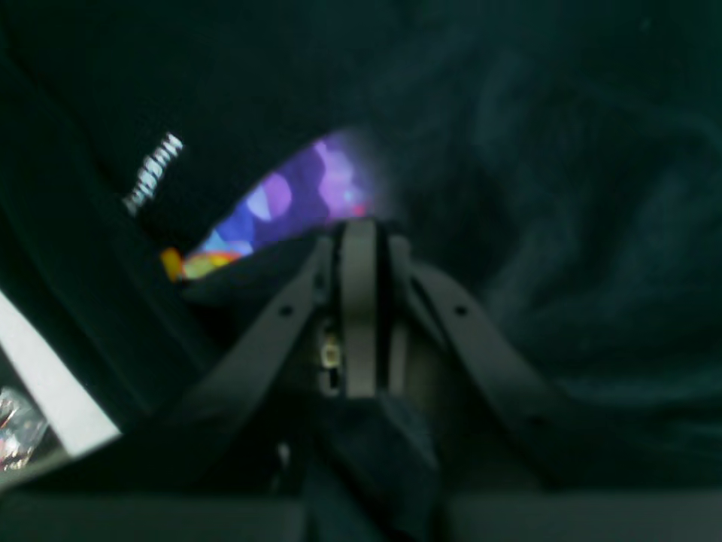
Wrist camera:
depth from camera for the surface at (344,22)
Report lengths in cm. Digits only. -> 21.7
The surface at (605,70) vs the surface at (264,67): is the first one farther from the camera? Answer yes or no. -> no
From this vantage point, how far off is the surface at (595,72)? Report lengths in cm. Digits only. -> 19.6
